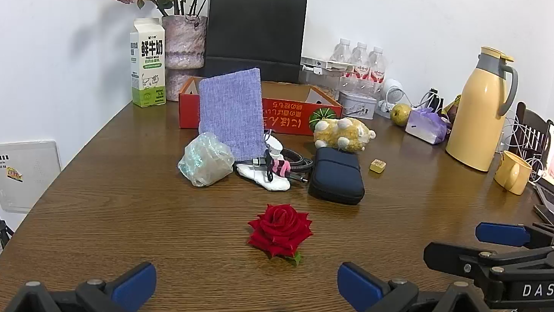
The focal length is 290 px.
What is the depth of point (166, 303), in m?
0.207
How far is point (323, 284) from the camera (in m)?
0.236
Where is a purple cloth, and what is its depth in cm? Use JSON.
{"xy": [230, 99], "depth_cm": 39.9}
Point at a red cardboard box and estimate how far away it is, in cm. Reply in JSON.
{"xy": [288, 104], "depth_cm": 52.3}
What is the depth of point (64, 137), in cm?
84.5
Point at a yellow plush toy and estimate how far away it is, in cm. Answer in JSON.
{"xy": [347, 133], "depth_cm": 41.2}
